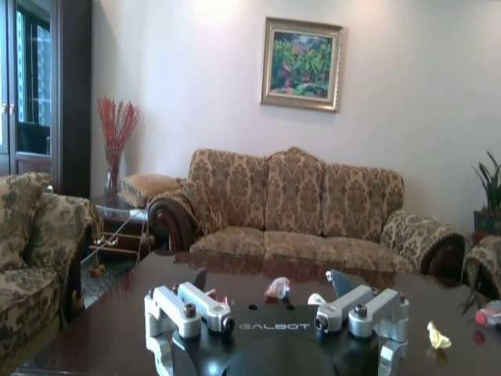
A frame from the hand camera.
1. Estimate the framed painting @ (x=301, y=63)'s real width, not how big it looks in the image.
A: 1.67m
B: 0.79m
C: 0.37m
B
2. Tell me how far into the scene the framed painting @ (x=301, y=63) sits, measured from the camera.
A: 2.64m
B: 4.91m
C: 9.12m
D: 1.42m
A
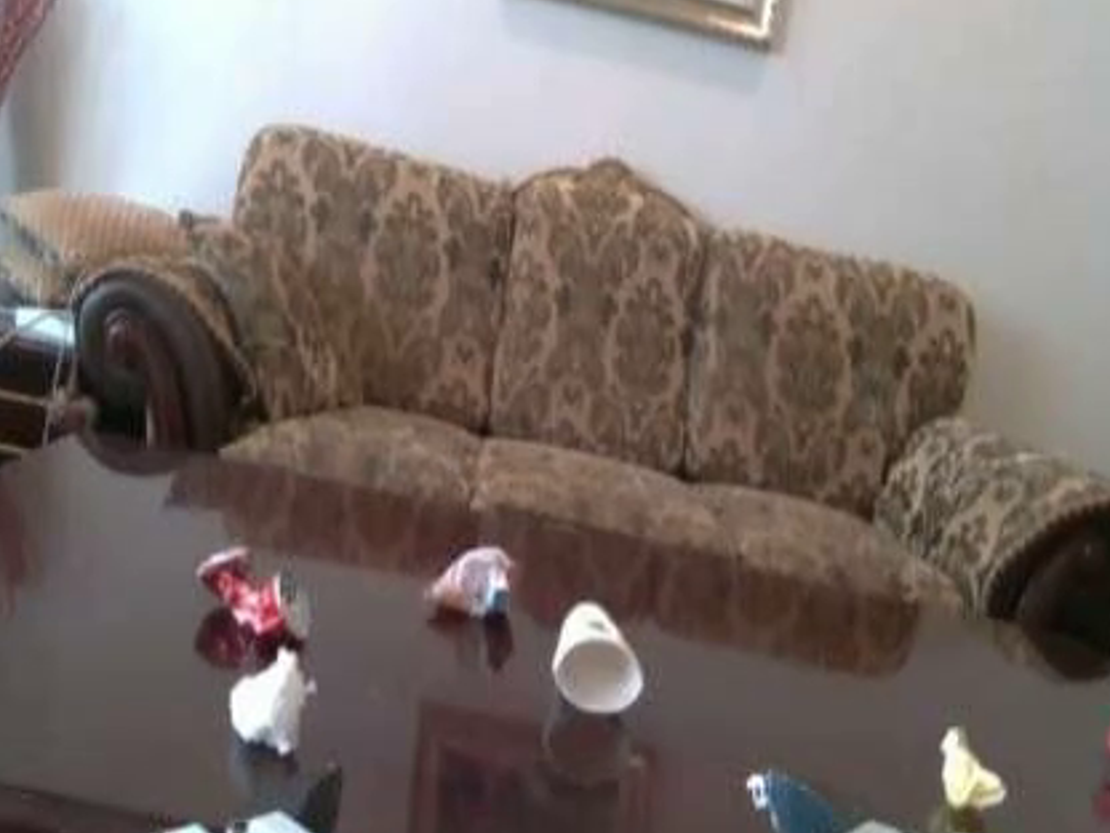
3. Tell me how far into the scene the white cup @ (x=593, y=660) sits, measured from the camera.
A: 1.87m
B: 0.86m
B
